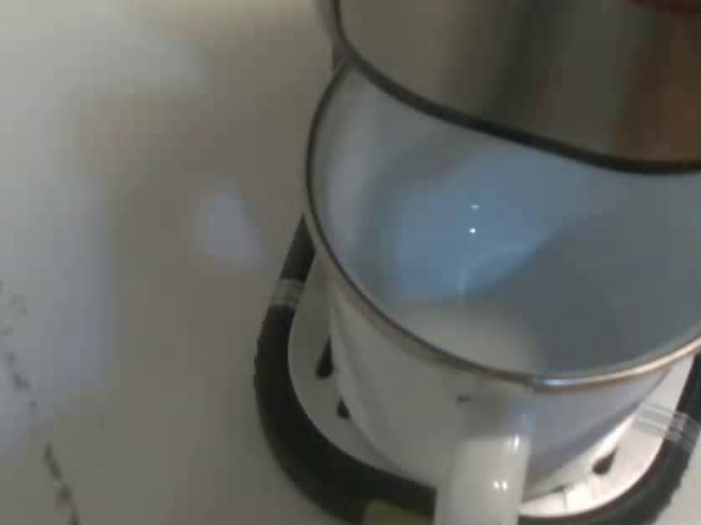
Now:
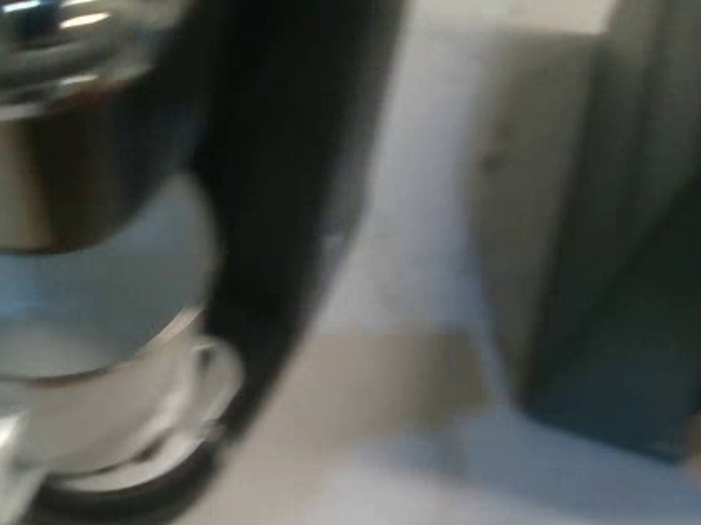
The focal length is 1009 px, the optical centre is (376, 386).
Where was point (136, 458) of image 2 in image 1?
[595, 470]
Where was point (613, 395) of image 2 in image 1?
out of view
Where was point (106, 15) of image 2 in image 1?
out of view
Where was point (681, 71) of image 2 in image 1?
out of view
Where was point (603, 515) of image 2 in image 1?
out of view
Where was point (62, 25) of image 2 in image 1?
out of view
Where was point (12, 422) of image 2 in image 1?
[526, 439]
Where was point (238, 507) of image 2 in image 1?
out of view
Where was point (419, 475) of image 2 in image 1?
out of view
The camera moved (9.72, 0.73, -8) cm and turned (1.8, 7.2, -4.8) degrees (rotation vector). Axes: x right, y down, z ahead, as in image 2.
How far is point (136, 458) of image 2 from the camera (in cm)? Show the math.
Match in image 1: (595, 470)
Lens distortion: small
Corrected for the turn = (595, 470) rotated by (-1.8, -7.2, 4.8) degrees = (457, 513)
Shift in x = 457 - 136 = 321 px
Pixels from centre = 457 - 376 = 81 px
Depth = (focal length × move right - pixels from centre × move ahead) / shift = (1009 × 9.72 - 81 × (-8)) / 321 = (9807.48 - (-648)) / 321 = 10455.48 / 321 = 32.6 cm
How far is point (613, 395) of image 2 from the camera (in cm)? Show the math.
Match in image 1: out of view, so can't triangulate
Estimated depth ≈ 35.4 cm
